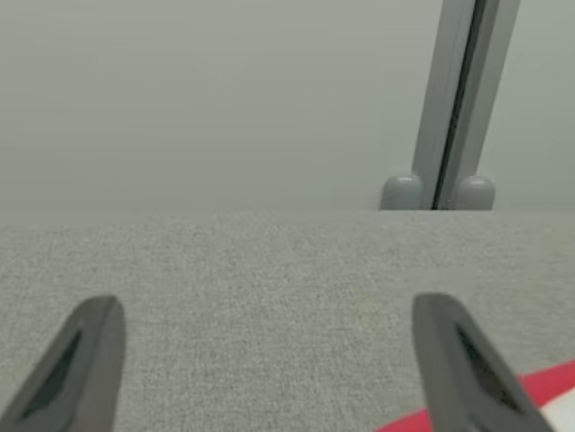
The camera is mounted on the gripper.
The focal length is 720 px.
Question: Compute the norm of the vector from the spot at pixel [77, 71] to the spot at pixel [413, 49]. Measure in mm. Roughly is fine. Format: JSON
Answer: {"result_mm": 298}

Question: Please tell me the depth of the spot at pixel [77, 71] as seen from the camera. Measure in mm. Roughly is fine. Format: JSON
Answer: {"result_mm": 639}

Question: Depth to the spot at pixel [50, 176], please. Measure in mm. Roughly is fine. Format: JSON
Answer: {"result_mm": 683}

